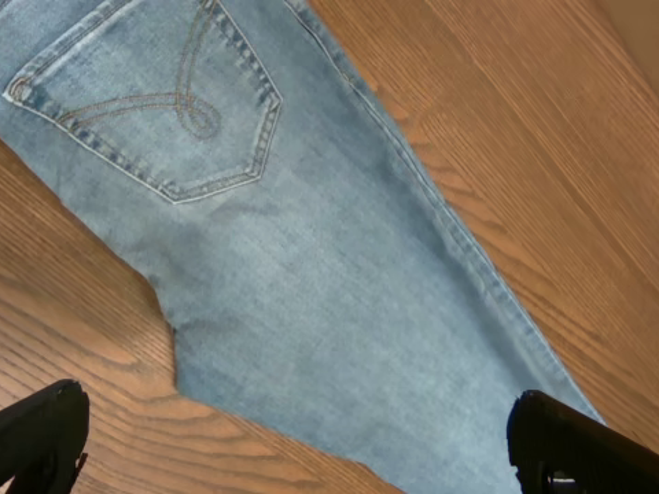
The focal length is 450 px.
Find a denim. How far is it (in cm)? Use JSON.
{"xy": [186, 110], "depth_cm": 31.4}
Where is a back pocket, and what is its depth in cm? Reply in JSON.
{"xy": [150, 81], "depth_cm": 30.4}
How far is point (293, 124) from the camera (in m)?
0.343
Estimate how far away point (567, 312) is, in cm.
45.8
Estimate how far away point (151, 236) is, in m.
0.309
